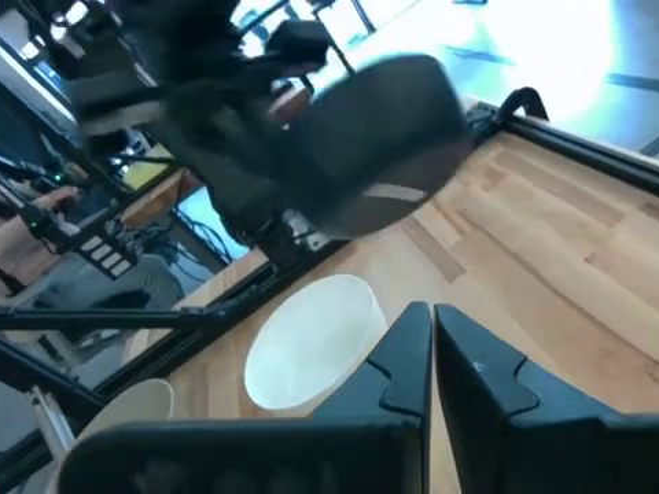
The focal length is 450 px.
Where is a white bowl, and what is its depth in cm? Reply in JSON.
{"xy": [320, 335], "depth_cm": 51.4}
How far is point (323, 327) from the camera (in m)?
0.514
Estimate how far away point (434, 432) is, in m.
0.372
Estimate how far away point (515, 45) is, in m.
3.167
